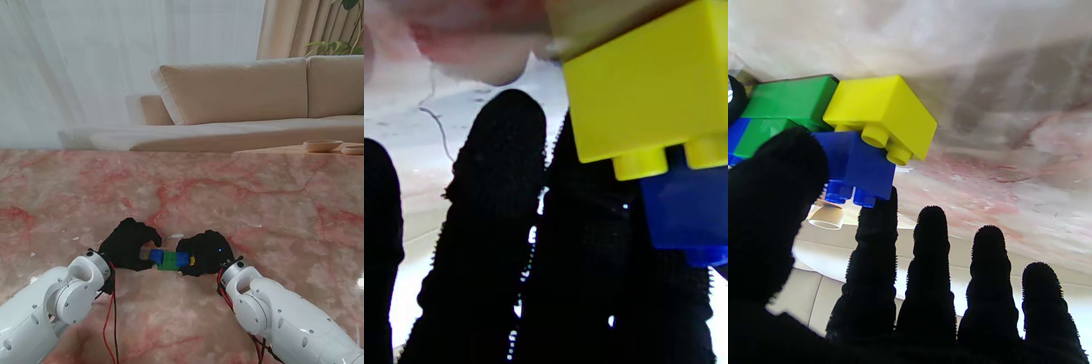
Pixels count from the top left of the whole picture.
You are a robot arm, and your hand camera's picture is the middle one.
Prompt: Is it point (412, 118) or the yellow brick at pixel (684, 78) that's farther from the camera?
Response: point (412, 118)

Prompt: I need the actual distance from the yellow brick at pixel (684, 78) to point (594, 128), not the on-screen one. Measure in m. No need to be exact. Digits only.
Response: 0.02

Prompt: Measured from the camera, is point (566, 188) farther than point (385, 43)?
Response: yep

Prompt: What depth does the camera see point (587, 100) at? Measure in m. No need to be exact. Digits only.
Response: 0.09

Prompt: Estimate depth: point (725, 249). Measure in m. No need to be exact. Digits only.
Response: 0.09

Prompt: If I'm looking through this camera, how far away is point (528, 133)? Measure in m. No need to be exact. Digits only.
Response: 0.09

